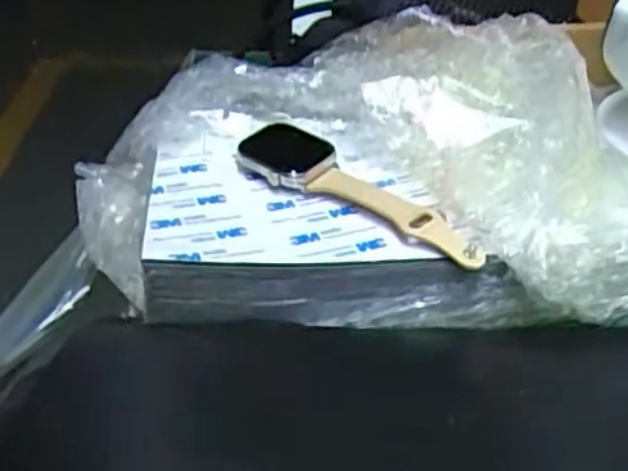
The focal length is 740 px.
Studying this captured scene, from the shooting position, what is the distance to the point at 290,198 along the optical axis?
0.34 meters

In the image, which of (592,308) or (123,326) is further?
(123,326)

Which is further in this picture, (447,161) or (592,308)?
(447,161)

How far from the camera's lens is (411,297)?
0.31 m

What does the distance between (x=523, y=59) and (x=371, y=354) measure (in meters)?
0.16

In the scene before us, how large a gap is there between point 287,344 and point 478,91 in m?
0.15

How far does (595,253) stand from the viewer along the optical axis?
0.946 ft

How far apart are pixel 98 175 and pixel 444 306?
183 millimetres

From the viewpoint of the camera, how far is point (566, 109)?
0.33m

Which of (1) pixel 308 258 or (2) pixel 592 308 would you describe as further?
(1) pixel 308 258

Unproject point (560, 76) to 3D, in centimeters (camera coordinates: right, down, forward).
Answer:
(11.6, -7.5, 34.4)

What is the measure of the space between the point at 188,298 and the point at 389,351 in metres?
0.09

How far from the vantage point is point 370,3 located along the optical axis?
38.5 centimetres

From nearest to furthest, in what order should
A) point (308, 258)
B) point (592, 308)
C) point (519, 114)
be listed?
point (592, 308)
point (308, 258)
point (519, 114)

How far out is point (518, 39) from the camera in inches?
14.94

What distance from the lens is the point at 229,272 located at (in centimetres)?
30.1

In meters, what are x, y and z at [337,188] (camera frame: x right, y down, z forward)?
(0.011, -0.021, 0.338)

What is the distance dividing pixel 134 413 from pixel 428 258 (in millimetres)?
147

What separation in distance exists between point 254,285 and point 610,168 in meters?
0.17

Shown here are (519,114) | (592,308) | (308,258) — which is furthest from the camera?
(519,114)

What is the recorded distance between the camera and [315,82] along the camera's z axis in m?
0.37

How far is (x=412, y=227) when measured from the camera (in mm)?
311

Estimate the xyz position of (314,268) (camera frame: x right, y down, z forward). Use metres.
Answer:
(0.000, 0.014, 0.303)
